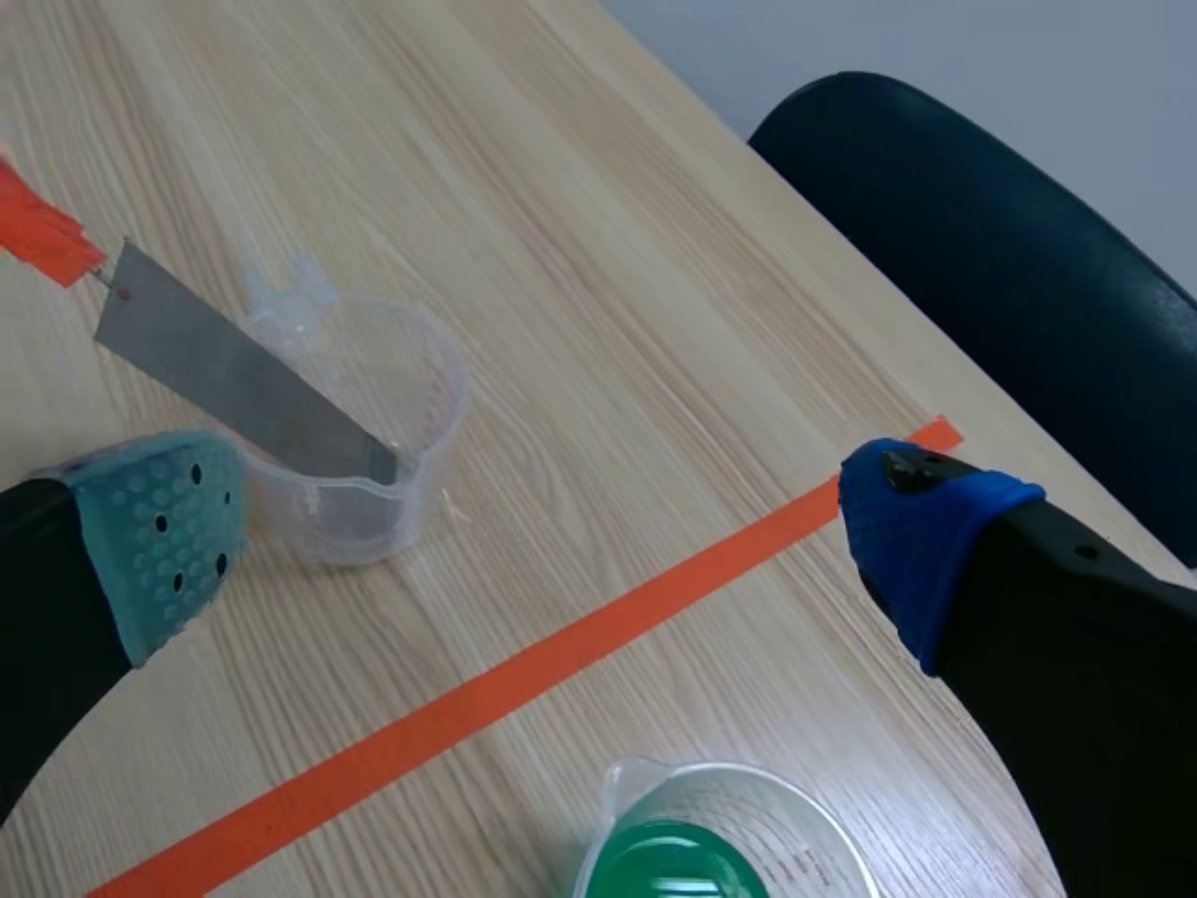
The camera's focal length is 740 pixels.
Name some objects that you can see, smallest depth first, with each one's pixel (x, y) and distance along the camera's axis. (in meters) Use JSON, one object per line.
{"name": "metal spatula", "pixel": [150, 318], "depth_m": 0.227}
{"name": "orange tape strip", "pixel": [225, 848], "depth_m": 0.252}
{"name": "clear plastic measuring cup", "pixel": [704, 829], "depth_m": 0.263}
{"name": "clear plastic measuring cup", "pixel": [397, 371], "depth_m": 0.383}
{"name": "black chair", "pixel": [1065, 313], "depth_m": 0.491}

